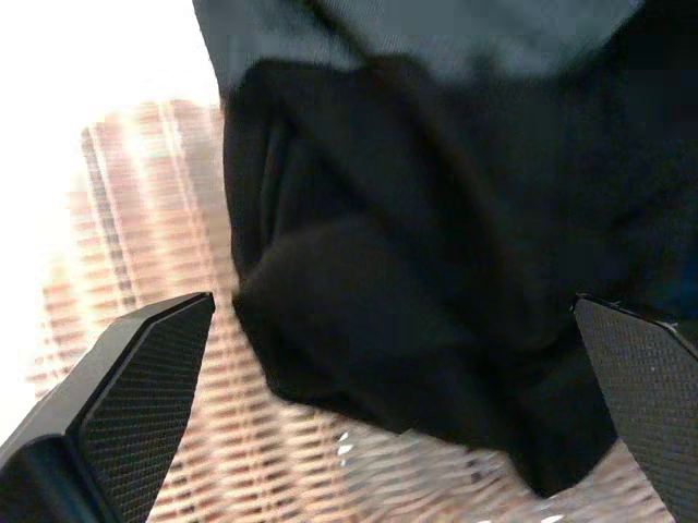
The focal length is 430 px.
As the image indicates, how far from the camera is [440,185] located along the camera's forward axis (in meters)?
0.174

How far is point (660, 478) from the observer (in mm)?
82

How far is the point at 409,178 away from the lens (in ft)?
0.568

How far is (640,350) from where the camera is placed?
8.8 cm

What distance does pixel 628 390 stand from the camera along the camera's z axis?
93 mm

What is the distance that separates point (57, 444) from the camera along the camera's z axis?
0.058 m

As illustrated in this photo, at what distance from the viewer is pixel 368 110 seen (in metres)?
0.172

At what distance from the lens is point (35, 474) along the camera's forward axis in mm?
58

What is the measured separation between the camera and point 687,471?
2.98 inches
